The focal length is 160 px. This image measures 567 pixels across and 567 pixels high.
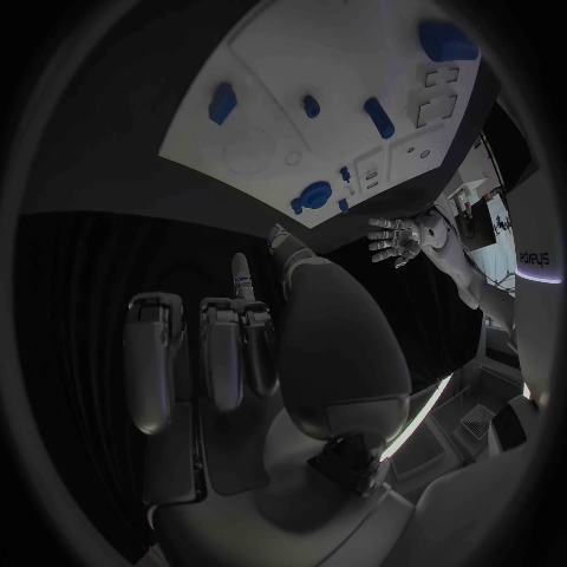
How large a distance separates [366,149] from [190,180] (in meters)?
0.26

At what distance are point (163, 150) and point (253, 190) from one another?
0.14 m

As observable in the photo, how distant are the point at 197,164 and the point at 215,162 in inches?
0.85

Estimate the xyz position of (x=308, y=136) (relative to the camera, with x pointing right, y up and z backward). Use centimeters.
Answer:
(3.3, 13.3, -14.8)

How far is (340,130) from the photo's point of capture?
0.479 ft

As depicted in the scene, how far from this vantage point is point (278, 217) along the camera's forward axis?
343 millimetres

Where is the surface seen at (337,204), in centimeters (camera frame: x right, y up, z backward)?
(13.8, 15.0, -34.7)

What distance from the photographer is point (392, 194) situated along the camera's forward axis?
1.135ft

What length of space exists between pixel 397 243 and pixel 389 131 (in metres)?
0.36

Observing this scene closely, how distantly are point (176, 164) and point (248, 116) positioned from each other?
96 mm

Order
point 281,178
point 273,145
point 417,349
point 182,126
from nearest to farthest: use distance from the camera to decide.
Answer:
point 182,126 → point 273,145 → point 281,178 → point 417,349

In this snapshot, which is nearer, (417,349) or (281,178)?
(281,178)

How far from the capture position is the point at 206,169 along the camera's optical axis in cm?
16.5

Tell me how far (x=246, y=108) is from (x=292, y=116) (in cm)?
4.5

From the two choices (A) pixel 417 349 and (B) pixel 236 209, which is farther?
(A) pixel 417 349

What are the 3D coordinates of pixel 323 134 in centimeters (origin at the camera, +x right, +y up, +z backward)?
(5.0, 13.7, -14.8)

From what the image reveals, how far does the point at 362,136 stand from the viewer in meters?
0.17

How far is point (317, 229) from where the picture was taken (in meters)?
0.48

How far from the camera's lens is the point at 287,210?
0.32 meters

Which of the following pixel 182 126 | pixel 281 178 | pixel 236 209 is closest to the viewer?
pixel 182 126

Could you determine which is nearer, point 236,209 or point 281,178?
point 281,178

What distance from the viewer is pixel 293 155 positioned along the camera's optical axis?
186 mm

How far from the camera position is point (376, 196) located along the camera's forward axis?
0.35 meters
